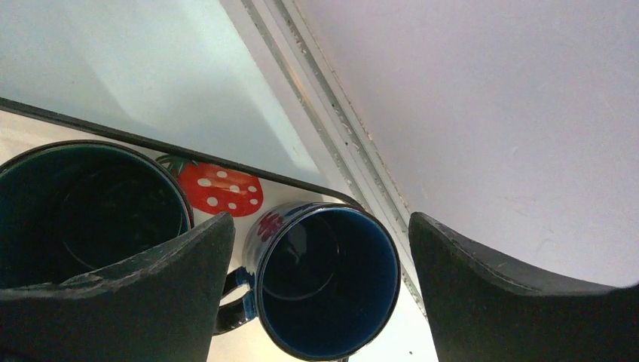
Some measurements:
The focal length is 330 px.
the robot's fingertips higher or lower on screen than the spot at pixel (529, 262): higher
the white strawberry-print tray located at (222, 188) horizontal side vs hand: left
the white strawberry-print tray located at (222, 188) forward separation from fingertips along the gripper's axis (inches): 2.7
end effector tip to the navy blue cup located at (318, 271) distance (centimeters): 13.0
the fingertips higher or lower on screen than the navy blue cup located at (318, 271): higher
